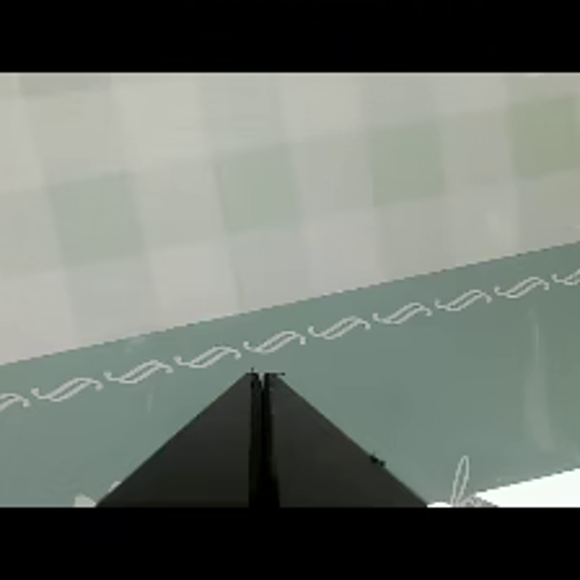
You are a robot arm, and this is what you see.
Give the depth of point (407, 110) relative to the camera.
31.5 cm.

Measure the straight-line distance from point (418, 205) to point (446, 415).
11.7 cm.

How far apart, point to point, are point (405, 122) and point (407, 110)?
0.6 cm.

